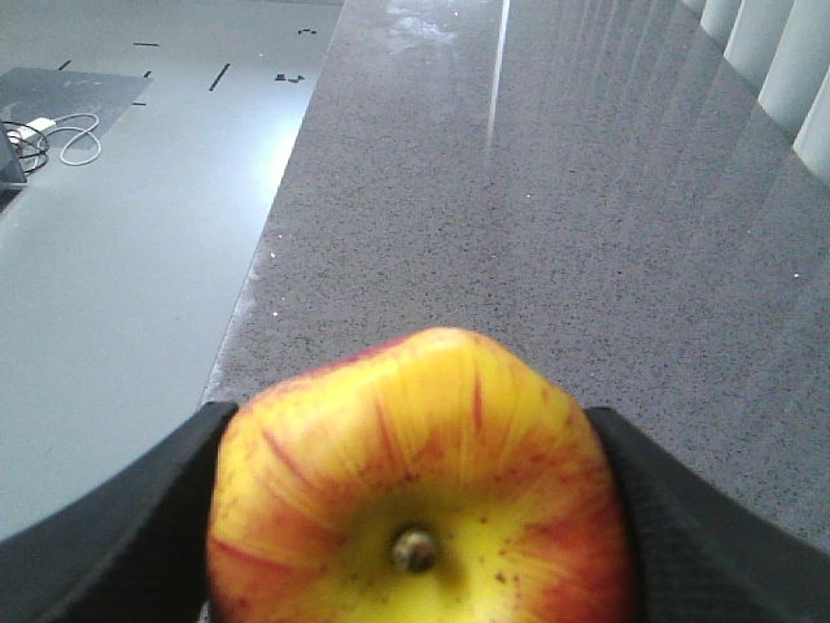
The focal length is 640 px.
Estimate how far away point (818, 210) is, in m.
0.75
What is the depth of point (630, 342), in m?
0.58
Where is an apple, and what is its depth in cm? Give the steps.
Location: (416, 480)
Endpoints: (217, 475), (611, 475)
Apparent size = 611 - 217 = 394 px
True size ≈ 6.0 cm
Distance from the camera = focal length * true size / apparent size = 640 * 6.0 / 394 = 9.7 cm
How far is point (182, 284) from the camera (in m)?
1.87
